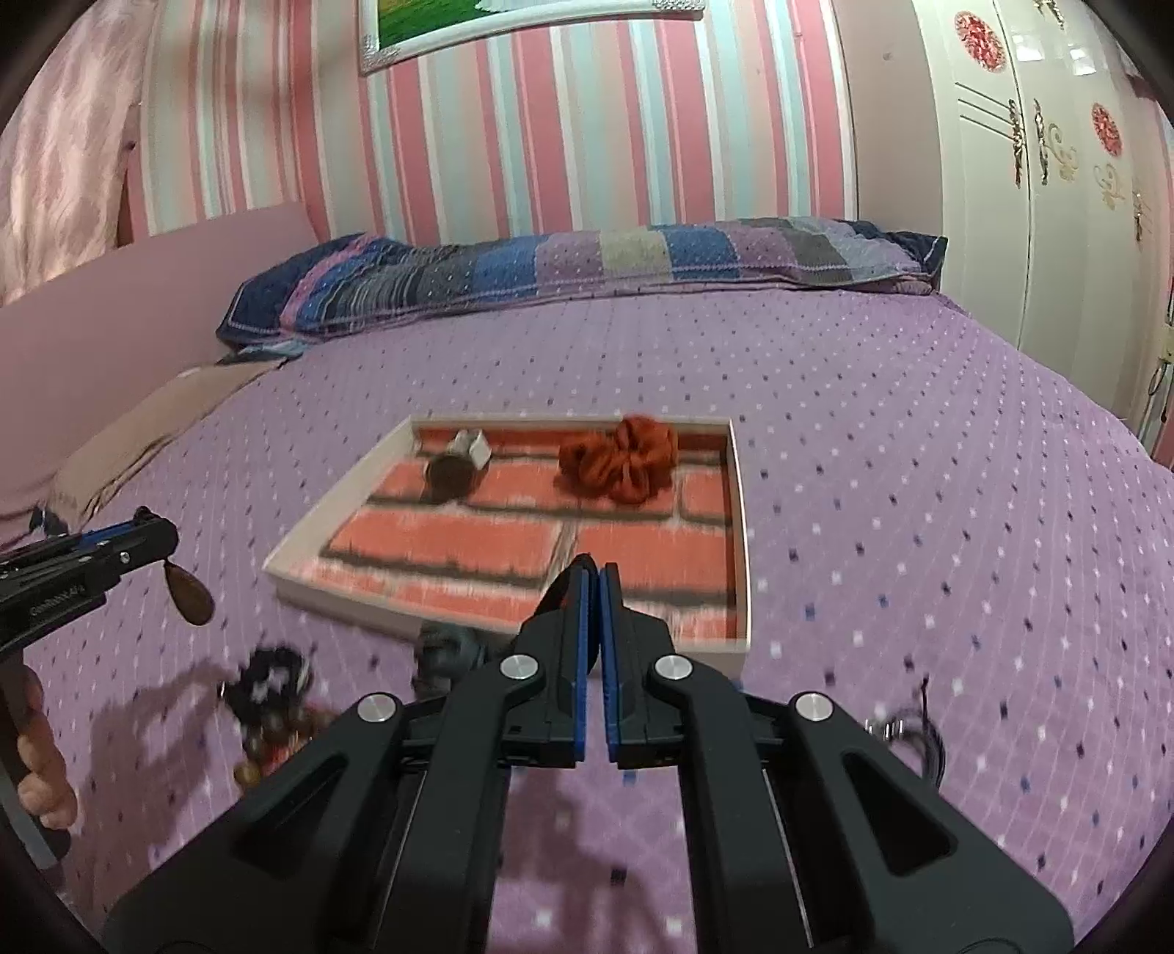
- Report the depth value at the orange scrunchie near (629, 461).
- Maybe 354 mm.
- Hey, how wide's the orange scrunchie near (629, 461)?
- About 85 mm across.
